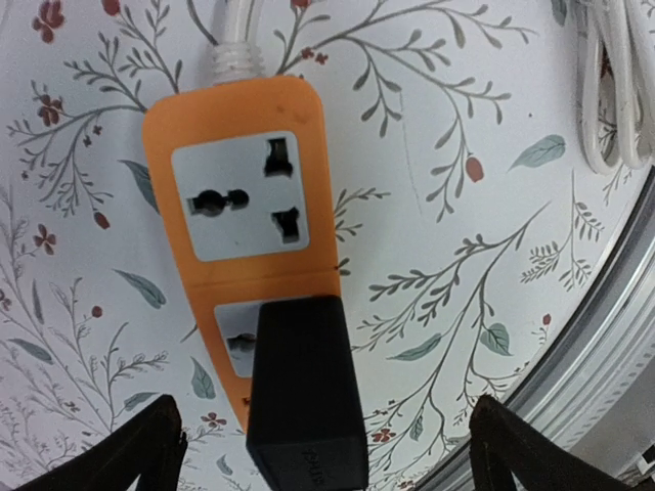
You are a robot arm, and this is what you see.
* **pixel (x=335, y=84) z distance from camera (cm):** 10.8
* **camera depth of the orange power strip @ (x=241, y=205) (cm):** 9.4
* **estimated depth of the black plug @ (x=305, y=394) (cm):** 7.3
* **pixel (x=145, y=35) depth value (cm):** 9.4
